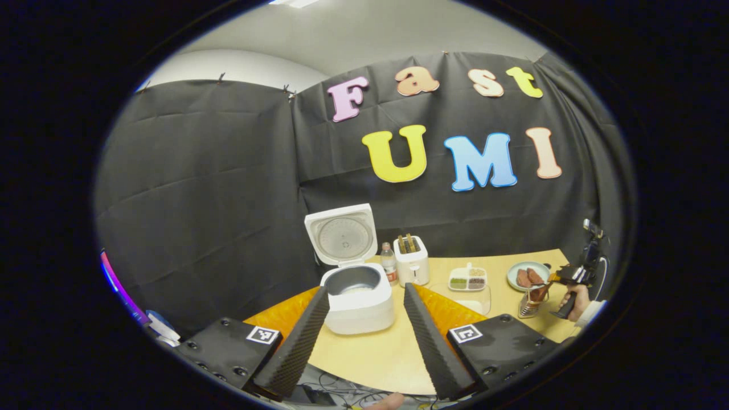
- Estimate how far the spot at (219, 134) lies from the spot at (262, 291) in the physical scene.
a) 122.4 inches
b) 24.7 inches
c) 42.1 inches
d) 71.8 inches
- c)
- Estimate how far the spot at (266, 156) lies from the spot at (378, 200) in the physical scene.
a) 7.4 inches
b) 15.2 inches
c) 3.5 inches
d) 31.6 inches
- d)
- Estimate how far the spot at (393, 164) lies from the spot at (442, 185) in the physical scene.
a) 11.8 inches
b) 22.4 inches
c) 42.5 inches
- a)
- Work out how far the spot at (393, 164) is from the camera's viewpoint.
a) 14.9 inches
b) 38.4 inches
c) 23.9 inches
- b)
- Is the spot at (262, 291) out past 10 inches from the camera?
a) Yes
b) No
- a)
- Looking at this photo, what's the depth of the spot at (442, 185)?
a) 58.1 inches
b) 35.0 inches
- b)
